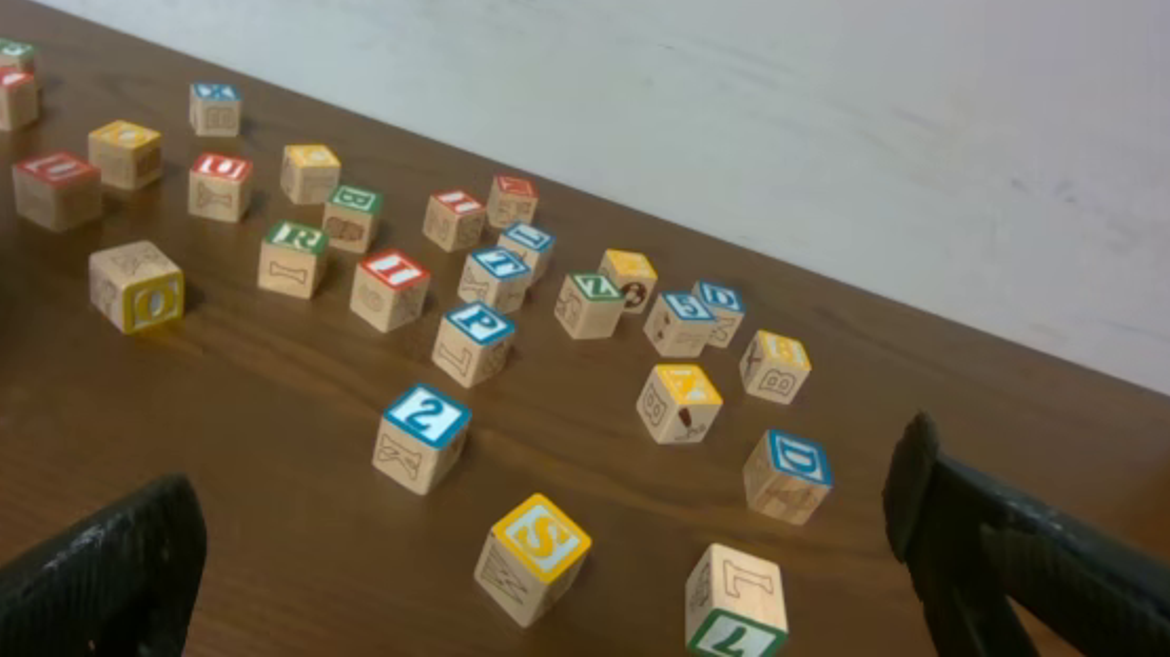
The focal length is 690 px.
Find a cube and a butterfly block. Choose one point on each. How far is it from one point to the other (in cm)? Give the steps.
Cube: at (133, 274), depth ≈ 31.7 cm
Butterfly block: at (789, 481), depth ≈ 33.2 cm
Gap in the image plane ≈ 32.7 cm
Depth gap = 33.2 − 31.7 = 1.5 cm
Straight-line distance = √(gap in the image plane² + depth gap²) = √(32.7² + 1.5²) = 32.7 cm
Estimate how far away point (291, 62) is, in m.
0.617
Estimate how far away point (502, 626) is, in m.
0.258
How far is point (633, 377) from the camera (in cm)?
41.0
